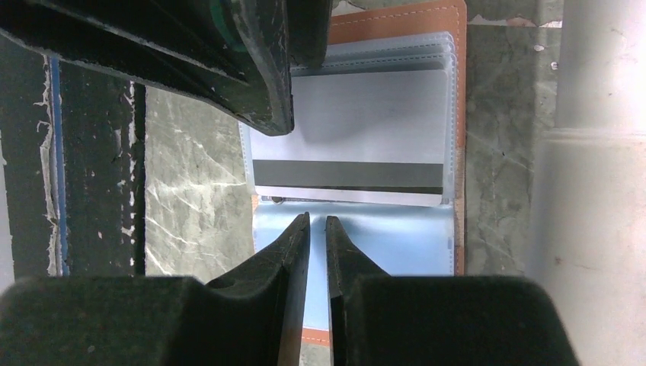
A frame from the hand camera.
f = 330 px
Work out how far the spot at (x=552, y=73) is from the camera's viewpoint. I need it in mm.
Around 126 millimetres
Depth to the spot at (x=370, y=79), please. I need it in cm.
Around 13.0 centimetres
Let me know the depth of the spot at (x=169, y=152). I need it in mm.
Around 191 millimetres
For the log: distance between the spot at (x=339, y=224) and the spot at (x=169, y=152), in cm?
Around 12.0 centimetres
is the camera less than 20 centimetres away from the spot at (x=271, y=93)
Yes
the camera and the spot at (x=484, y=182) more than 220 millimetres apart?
No
